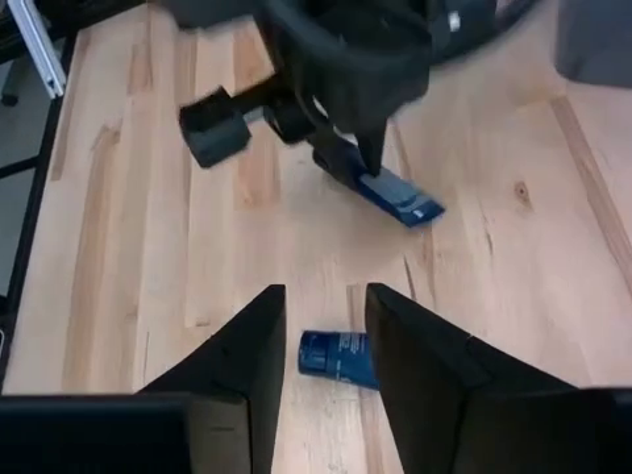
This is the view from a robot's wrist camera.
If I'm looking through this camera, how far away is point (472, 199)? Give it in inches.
Somewhere near 11.9 in.
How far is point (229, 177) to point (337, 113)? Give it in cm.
They're about 19.2 cm apart.
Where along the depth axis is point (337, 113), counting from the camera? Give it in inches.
Point (337, 113) sits about 8.1 in away.
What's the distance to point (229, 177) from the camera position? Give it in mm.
It's about 376 mm away.
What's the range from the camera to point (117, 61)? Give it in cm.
Its depth is about 49.7 cm.
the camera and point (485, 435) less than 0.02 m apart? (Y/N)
N
